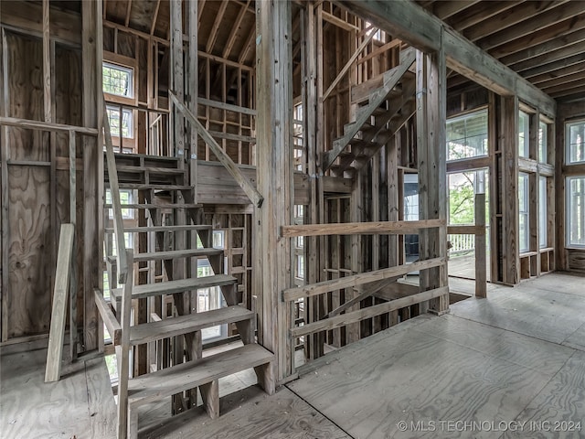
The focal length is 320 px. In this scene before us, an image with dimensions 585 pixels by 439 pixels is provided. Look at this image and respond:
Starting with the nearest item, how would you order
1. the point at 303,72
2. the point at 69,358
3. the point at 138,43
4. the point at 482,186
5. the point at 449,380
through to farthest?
the point at 449,380
the point at 69,358
the point at 303,72
the point at 138,43
the point at 482,186

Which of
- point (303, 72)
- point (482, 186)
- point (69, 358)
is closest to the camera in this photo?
point (69, 358)

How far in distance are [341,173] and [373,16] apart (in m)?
2.80

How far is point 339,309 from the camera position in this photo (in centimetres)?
406

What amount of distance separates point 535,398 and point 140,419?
4019mm

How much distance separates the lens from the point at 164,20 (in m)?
7.45

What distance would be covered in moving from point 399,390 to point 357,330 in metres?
3.79

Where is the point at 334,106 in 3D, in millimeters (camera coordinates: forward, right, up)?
(7344, 959, 2603)

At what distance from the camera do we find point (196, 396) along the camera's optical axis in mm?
3449

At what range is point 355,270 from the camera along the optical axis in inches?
222

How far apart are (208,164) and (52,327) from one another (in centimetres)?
225

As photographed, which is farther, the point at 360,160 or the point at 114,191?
the point at 360,160

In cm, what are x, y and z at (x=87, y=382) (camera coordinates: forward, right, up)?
(226, -146, -116)

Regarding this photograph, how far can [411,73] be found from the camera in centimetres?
418

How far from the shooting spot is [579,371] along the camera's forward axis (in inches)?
88.7

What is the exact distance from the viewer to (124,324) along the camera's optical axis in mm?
1649

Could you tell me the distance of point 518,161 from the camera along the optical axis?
16.2 ft

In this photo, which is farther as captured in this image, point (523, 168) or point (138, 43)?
point (138, 43)

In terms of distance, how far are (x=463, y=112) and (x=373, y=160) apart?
1859 mm

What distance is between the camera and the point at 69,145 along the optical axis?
3014 millimetres

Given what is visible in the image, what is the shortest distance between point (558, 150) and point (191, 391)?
24.0ft

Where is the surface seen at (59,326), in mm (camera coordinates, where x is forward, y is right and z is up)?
(2336, -1706, -788)

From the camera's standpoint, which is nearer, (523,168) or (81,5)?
(81,5)
